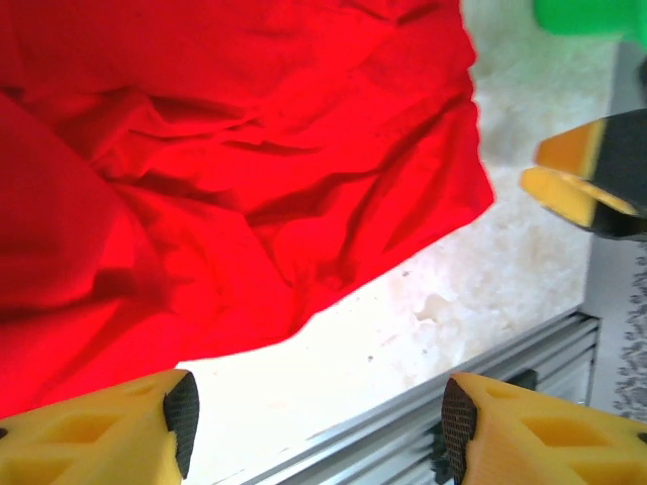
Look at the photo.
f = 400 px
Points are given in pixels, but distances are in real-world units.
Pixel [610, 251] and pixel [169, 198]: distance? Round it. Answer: About 66 centimeters
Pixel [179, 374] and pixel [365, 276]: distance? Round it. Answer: About 22 centimeters
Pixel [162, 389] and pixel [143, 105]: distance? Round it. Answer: About 14 centimeters
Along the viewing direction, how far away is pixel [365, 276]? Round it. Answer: About 29 centimeters
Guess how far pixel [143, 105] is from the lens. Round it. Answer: About 17 centimeters
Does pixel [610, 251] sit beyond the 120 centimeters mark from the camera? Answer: No
